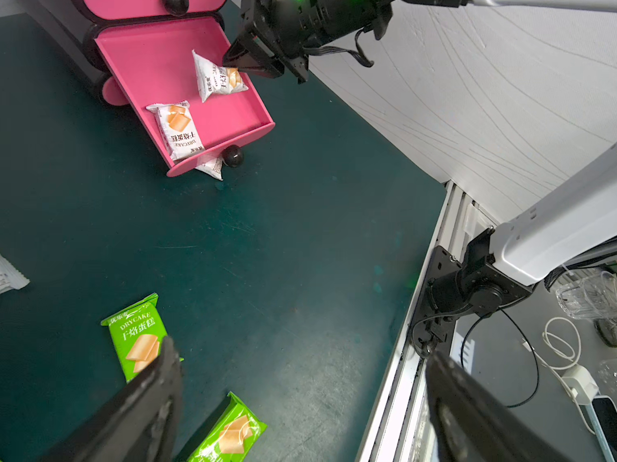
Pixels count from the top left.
**Relative to the gripper's current aim, how far over and up or down is the pulled-out pink drawer at <145, 50>?**
Left 20.2cm / up 10.2cm.

**how far ahead of the gripper tips is the pulled-out pink drawer at <145, 50> along its axis**
33.1cm.

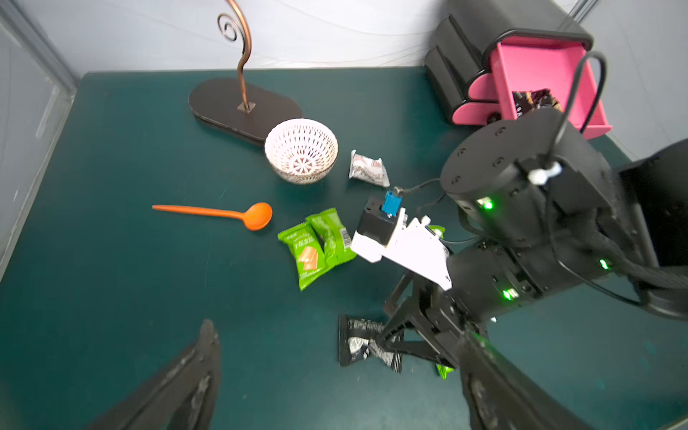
**how far ahead of the gripper tips is the black packet at <359, 330> along its axis**
14.4cm.

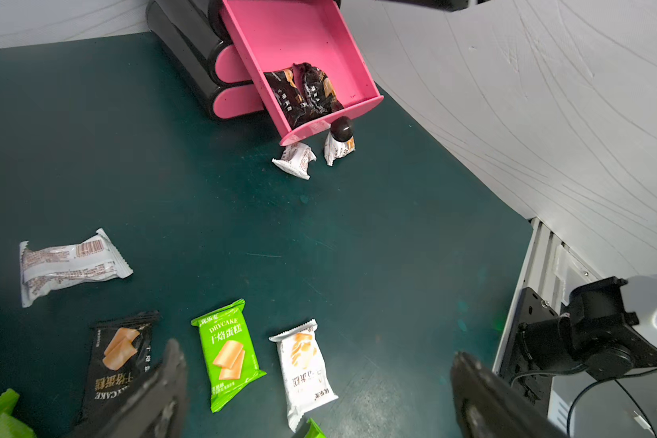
**how far ahead of the gripper tips is the black packet at <107, 382> along its axis**
7.5cm.

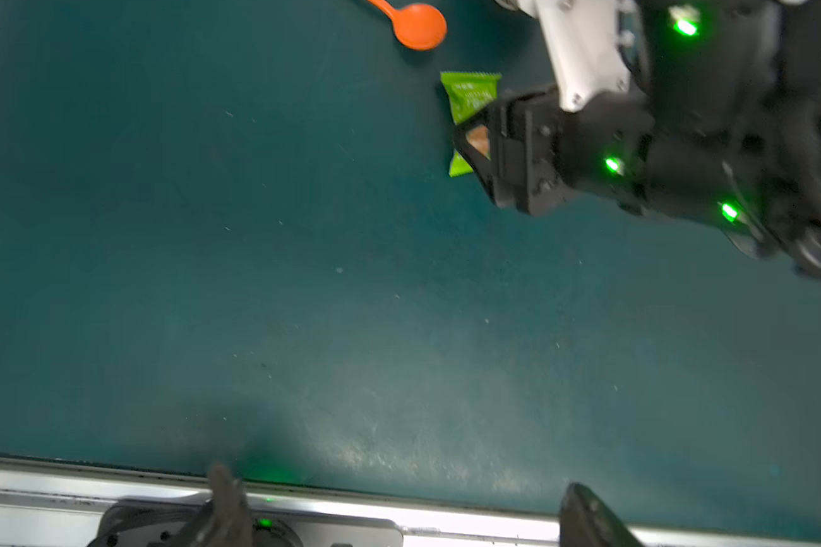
**how far ahead of the gripper tips is the orange spoon along its axis**
34.3cm.

